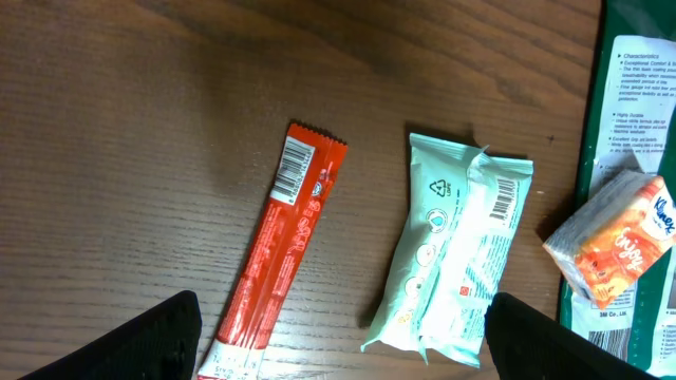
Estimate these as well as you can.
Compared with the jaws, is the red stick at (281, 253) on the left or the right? left
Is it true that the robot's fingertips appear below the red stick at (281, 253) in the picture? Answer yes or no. yes
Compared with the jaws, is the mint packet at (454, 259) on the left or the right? right
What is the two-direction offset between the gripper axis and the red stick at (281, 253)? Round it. left: 0.03 m; down: 0.04 m
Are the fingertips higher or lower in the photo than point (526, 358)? higher
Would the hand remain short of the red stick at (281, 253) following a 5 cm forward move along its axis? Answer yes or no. yes
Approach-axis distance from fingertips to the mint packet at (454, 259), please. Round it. ~0.09 m
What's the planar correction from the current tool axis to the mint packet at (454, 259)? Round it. right: 0.06 m; down: 0.05 m
